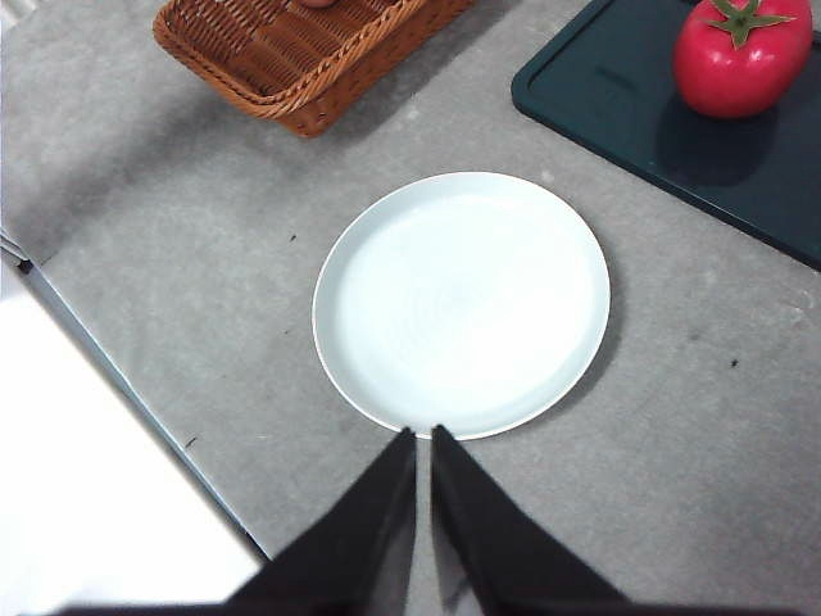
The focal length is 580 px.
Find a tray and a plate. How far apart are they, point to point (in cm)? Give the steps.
Tray: at (603, 90), depth ~ 42.0 cm
Plate: at (385, 231), depth ~ 40.4 cm
Gap in the image plane ~ 18.8 cm
Depth gap = 42.0 - 40.4 = 1.6 cm
Straight-line distance = sqrt(gap in the image plane**2 + depth gap**2) = sqrt(18.8**2 + 1.6**2) = 18.9 cm
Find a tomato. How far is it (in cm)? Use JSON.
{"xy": [740, 58], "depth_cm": 33.9}
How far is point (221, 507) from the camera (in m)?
0.352
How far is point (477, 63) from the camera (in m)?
0.464
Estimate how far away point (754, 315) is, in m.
0.330
